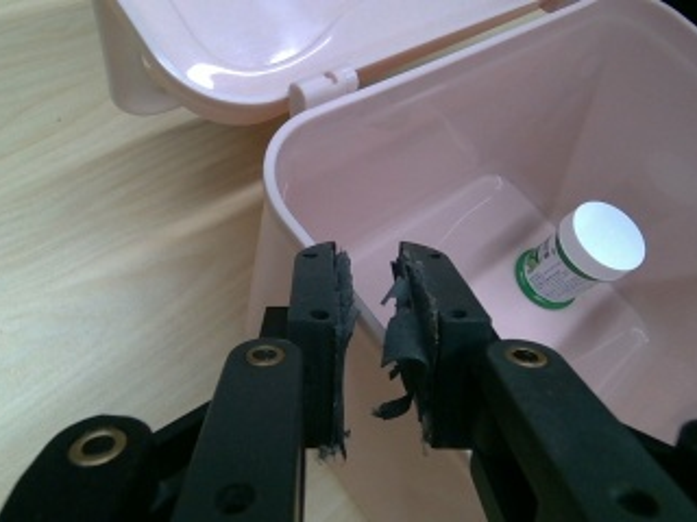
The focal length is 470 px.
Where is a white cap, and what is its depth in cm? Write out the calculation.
Position in the image: (602, 244)
Opposite edges: (573, 213), (630, 269)
Apparent size = √((630 − 573)² + (269 − 213)²) = 80 px
Physical size ≈ 3.8 cm
Depth = focal length × physical size ÷ apparent size = 470 × 3.8 ÷ 80 = 22.3 cm
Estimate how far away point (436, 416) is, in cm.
8.0
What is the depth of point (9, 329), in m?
0.21
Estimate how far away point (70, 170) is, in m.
0.25
